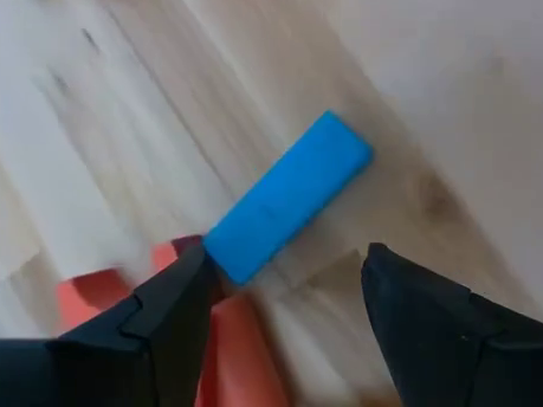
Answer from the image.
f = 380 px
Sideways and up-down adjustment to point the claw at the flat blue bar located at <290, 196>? Right 5 millimetres and up 5 millimetres
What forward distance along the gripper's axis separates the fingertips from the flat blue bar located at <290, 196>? 43 millimetres
